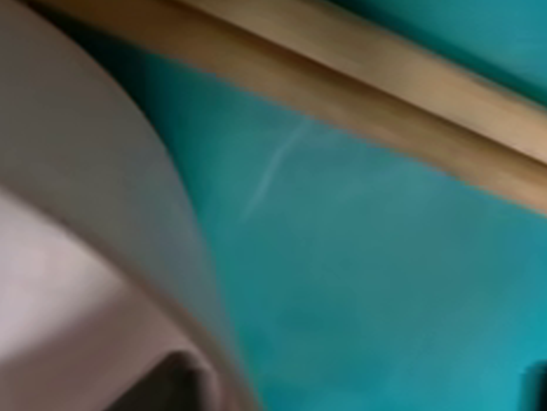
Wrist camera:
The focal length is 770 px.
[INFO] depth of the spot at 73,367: 13cm
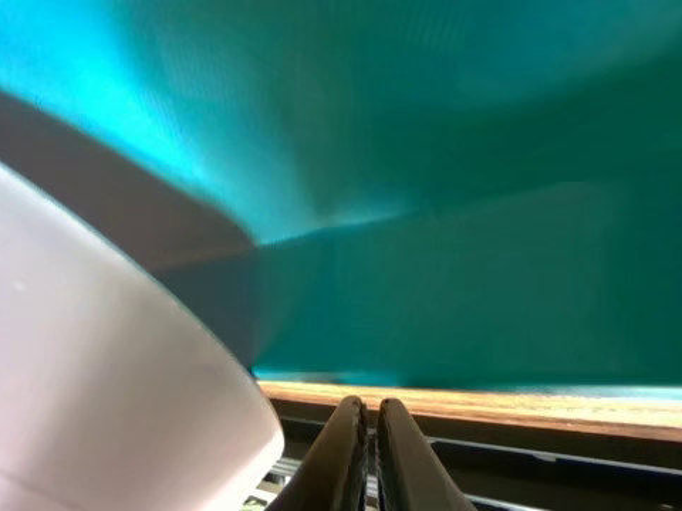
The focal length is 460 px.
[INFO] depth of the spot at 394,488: 6cm
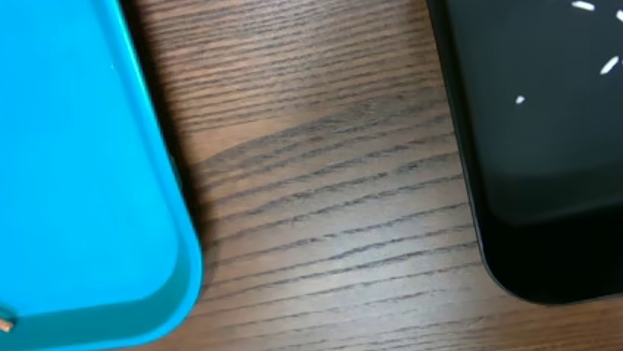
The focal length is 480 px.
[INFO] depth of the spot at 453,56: 16cm
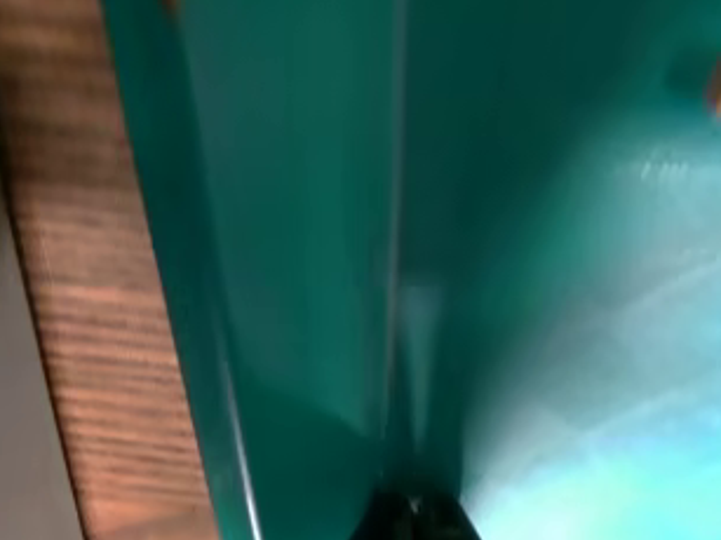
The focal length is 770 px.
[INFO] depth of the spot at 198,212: 8cm
